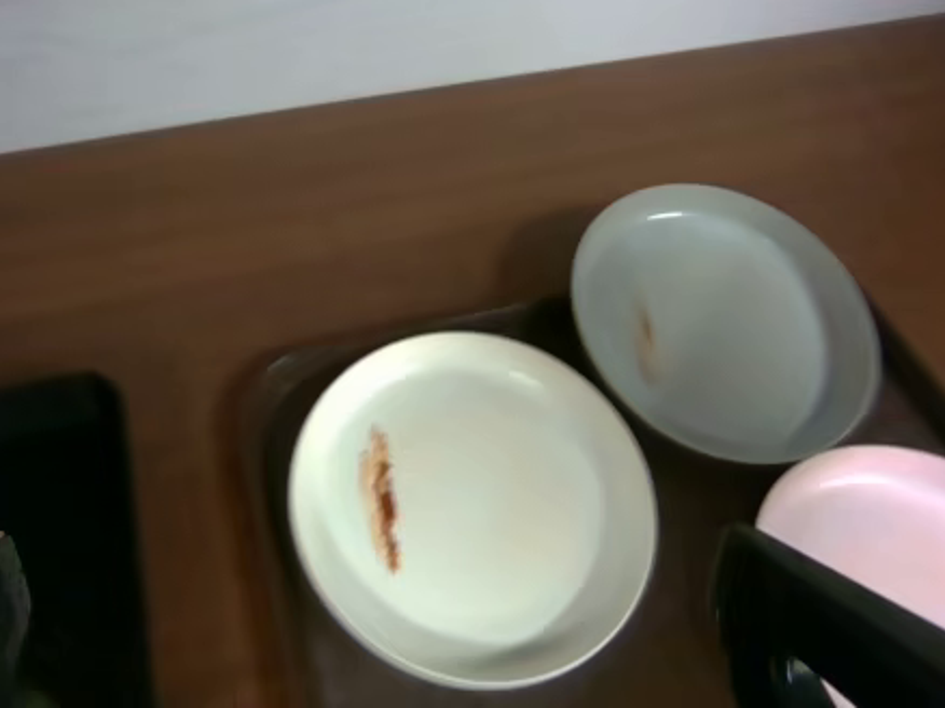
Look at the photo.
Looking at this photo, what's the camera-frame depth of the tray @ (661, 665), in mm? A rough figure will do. 338
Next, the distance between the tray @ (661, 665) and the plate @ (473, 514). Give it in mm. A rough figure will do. 114
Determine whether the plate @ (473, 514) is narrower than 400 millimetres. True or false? true
